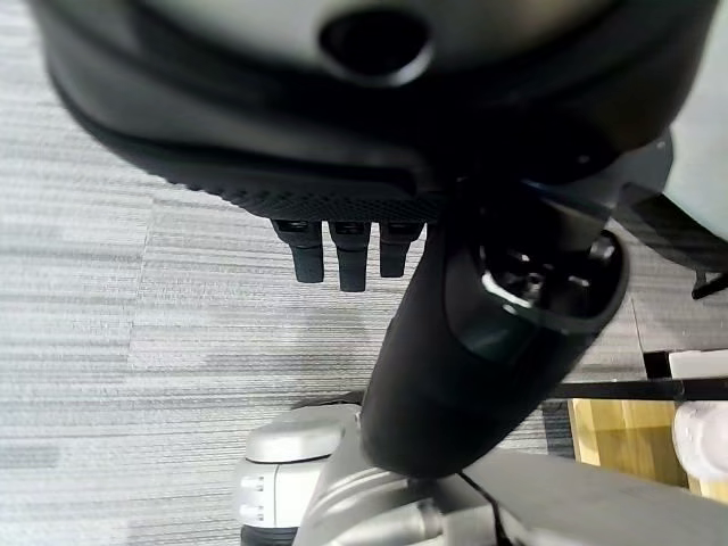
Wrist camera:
Operator: Report the depth value at the spot at [80, 360].
Robot: Approximately 50.8 cm.
Operator: Which is further off, the spot at [644, 353] or the spot at [241, 283]?
Robot: The spot at [644, 353].
Operator: is the spot at [179, 126] behind the spot at [154, 415] depth-wise
(yes/no)
Robot: No.
Operator: Give me the range from the camera to the spot at [55, 316].
Robot: Approximately 51.0 cm.
Operator: How far off is the spot at [644, 353] from the spot at [80, 360]?
Robot: Approximately 97.5 cm.
Operator: Tell me the distance from the camera to the spot at [316, 300].
Robot: Approximately 58.0 cm.
Operator: Length of the straight line joining the spot at [154, 415] and the spot at [241, 283]?
Robot: Approximately 23.0 cm.
